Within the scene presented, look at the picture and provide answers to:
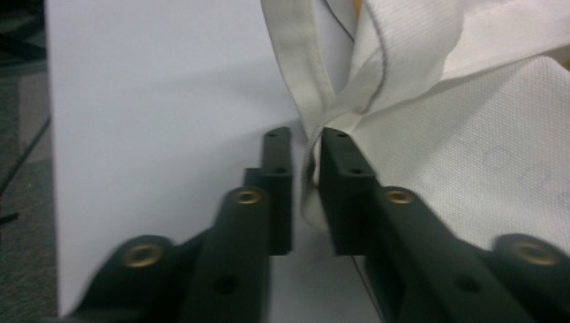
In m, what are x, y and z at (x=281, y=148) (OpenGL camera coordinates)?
(-0.001, 0.004, -0.100)

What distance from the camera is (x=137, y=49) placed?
0.188 meters

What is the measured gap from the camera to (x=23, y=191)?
810 mm

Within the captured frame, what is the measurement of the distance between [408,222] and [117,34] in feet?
0.697

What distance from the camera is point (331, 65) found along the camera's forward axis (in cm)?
20.2

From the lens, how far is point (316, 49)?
0.410 feet

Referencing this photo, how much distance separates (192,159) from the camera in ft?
0.500

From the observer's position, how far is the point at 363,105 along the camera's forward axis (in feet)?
0.354

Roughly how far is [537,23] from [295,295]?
0.186 m

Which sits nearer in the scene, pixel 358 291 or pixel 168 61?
pixel 358 291

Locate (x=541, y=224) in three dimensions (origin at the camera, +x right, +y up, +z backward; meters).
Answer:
(0.109, -0.027, -0.123)

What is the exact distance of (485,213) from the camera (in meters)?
0.129

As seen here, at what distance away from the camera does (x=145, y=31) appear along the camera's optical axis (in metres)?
0.197

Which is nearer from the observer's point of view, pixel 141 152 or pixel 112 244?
pixel 112 244

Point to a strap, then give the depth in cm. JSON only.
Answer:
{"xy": [296, 61], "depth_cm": 12.7}

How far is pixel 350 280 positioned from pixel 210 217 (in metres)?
0.070

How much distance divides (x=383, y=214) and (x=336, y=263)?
73mm
